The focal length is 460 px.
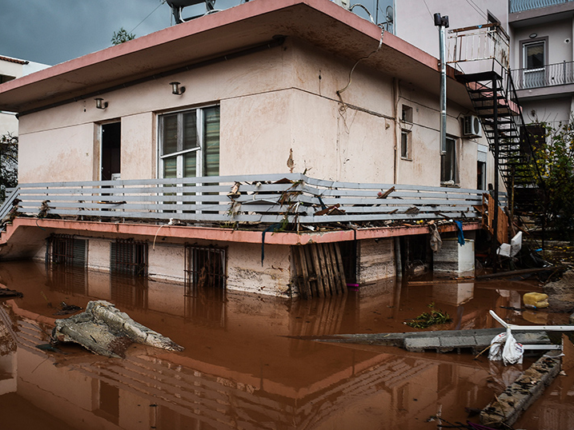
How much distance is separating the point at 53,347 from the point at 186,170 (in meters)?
5.44

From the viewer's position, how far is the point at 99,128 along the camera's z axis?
12.2 metres

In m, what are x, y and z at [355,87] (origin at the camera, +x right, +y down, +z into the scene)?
(1.52, -2.82, 10.15)

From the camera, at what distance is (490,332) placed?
19.6ft

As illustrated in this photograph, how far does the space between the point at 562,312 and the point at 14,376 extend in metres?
8.23

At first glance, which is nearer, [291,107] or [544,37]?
[291,107]

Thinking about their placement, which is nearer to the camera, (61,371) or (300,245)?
(61,371)

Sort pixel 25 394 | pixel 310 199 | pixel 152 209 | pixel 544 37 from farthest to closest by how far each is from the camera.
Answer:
pixel 544 37, pixel 152 209, pixel 310 199, pixel 25 394

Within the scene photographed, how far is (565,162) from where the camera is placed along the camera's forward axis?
45.0ft

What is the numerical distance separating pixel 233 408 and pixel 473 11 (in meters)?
20.0

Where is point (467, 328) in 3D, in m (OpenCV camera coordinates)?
(2.68, 1.70, 6.92)

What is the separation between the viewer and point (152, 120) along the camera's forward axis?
34.9 feet

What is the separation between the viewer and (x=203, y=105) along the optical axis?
9878 millimetres

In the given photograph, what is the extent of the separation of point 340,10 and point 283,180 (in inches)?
121

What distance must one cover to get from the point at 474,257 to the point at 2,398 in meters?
11.2

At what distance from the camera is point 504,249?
11.9 metres

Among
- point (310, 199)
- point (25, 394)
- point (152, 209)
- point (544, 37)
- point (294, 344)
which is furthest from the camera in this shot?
point (544, 37)

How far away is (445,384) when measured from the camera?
4.82 m

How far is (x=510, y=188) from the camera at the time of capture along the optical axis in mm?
13971

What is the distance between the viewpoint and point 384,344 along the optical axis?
610 centimetres

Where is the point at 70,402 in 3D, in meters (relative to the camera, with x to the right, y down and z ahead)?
(-2.06, 1.78, 4.22)

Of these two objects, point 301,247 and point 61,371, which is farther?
point 301,247

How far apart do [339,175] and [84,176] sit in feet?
23.7
